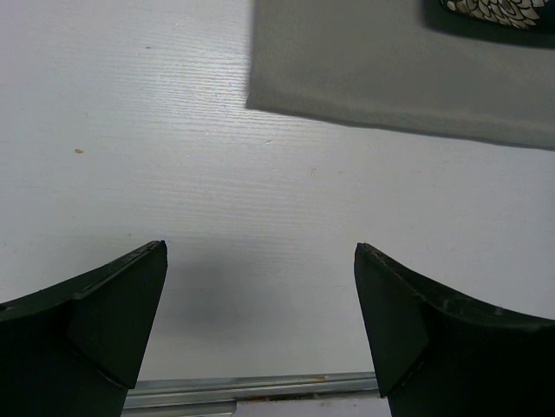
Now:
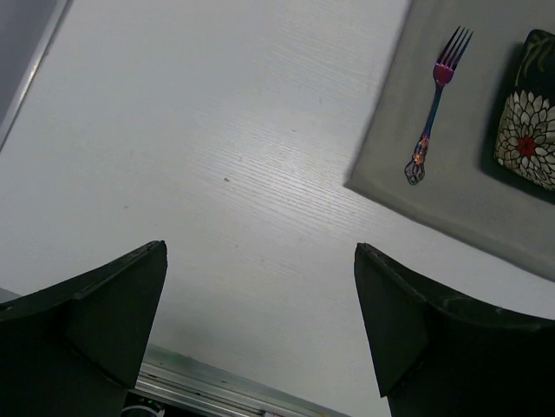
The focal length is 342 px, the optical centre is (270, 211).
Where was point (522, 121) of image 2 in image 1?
out of view
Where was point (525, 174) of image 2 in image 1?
[488, 14]
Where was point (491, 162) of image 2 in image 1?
[438, 11]
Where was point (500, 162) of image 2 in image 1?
[451, 5]
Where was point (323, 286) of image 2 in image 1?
[257, 245]
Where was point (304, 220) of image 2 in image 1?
[207, 171]
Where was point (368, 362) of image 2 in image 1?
[338, 311]
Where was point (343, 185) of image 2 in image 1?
[244, 107]
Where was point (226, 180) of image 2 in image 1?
[79, 151]
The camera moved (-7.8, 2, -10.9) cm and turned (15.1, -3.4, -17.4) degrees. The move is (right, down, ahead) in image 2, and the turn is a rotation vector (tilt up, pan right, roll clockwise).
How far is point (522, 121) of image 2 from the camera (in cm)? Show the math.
Same point in image 1: out of view, so can't triangulate
Depth by eye ≈ 42.7 cm
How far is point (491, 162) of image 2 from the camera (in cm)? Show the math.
Same point in image 1: (438, 11)
Lens distortion: small
Corrected for the turn = (438, 11) rotated by (-15.1, 3.4, 17.4) degrees = (484, 169)
Shift in x = 484 − 491 = -7 px, too small to triangulate
Depth by eye ≈ 42.8 cm
